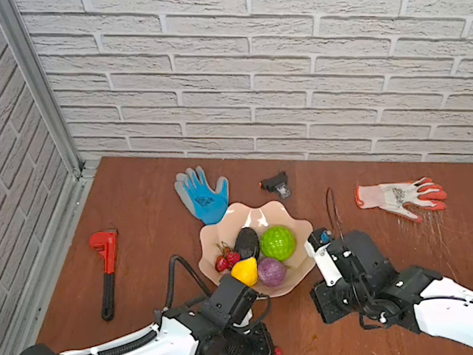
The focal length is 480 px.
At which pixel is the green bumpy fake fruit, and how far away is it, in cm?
(278, 243), 99.4 cm
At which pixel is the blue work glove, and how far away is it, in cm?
(208, 205), 114.4 cm
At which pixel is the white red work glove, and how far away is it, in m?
(402, 198), 1.177 m
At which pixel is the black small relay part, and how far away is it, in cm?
(279, 184), 118.7 cm
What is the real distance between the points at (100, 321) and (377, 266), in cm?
59.1
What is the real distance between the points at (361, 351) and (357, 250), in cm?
34.6
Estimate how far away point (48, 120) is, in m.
1.121
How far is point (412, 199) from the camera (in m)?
1.179
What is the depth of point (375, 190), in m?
1.195
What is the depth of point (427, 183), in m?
1.199
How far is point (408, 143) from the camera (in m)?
1.242
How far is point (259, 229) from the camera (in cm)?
107.7
